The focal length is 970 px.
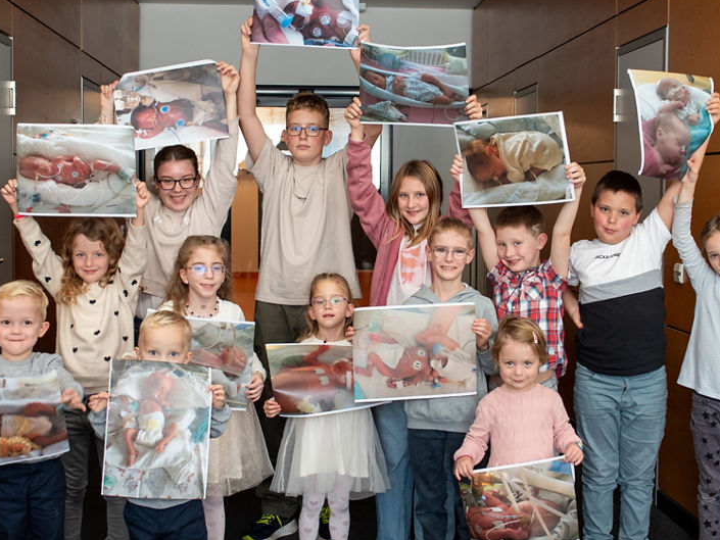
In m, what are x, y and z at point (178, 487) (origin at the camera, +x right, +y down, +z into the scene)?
(-0.52, 0.63, 2.80)

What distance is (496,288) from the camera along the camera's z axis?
3.49 metres

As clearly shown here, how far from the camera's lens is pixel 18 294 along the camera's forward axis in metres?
2.89

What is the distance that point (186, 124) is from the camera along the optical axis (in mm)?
3415

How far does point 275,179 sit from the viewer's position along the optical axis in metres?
3.71

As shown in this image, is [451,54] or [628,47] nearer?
[451,54]

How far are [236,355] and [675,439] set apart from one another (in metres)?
2.14

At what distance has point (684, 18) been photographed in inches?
161

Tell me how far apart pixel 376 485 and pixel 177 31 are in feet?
19.2

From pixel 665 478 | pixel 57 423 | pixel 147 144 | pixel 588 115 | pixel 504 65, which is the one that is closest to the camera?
pixel 57 423

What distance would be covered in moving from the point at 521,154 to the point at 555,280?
1.56 ft

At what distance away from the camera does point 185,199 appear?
3636 millimetres

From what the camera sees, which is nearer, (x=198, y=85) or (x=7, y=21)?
(x=198, y=85)

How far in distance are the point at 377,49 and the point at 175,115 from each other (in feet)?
2.47

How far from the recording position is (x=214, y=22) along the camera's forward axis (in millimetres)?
8307

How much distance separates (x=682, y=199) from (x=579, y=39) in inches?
99.5

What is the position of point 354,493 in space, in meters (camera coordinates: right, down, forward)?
(-0.02, 0.83, 3.62)

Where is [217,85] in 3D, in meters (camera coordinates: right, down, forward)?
(-0.51, -0.66, 3.45)

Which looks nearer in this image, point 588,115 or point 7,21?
point 7,21

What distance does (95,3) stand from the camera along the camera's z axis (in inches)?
257

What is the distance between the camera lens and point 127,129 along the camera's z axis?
330cm

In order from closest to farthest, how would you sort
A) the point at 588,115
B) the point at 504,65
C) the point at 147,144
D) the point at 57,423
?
1. the point at 57,423
2. the point at 147,144
3. the point at 588,115
4. the point at 504,65

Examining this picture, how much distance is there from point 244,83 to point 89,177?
0.69m
